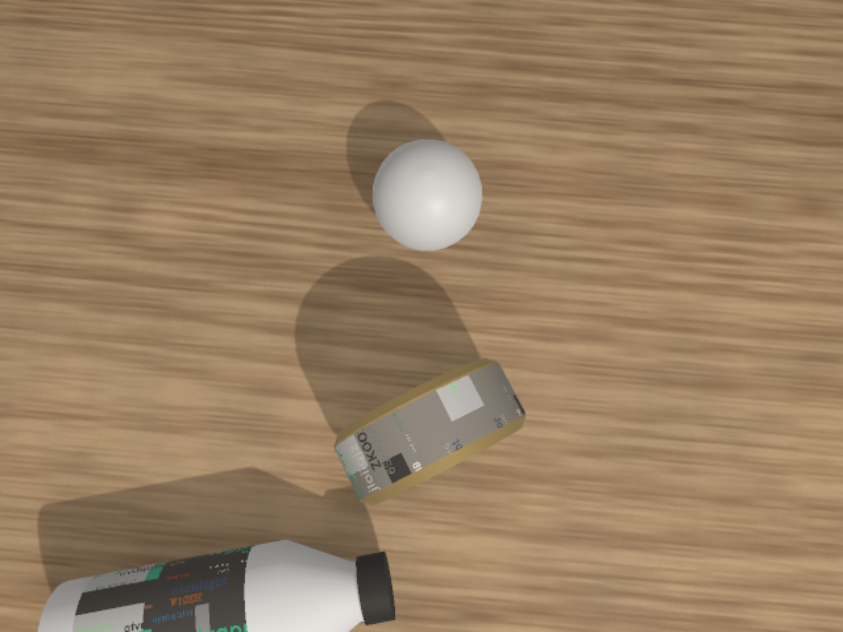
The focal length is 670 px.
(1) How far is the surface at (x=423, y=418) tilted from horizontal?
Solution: 1 degree.
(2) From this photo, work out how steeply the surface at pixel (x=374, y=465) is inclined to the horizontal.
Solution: 41 degrees.
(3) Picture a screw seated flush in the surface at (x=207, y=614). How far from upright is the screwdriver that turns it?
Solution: 14 degrees.
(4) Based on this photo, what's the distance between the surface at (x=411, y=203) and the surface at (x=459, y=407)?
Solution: 4.2 inches.
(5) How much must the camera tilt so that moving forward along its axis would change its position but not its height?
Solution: 78 degrees.
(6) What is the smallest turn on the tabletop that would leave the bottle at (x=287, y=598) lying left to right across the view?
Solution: 10 degrees.
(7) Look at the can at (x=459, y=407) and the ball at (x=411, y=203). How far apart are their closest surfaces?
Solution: 2.5 inches.
